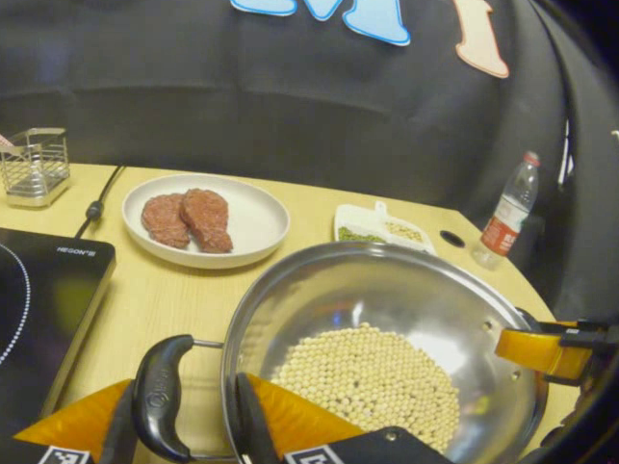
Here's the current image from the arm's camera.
distance from the surface at (x=18, y=90) to the surface at (x=29, y=219) (centimetres) = 35
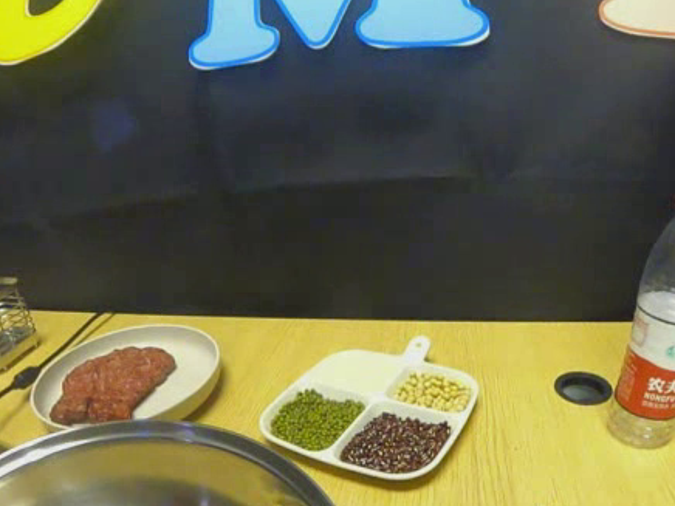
distance from the surface at (x=17, y=126) to the surface at (x=590, y=401) (centimetres) = 90
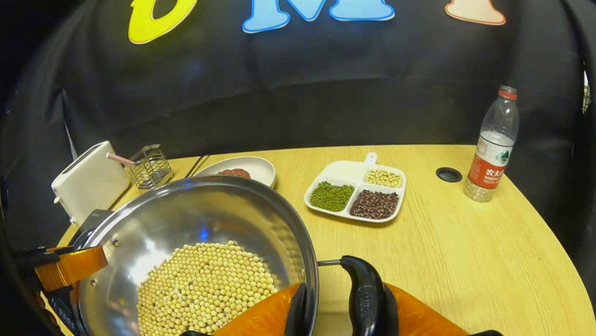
distance from the surface at (x=505, y=131) to the surface at (x=446, y=100) (centimetres) = 27
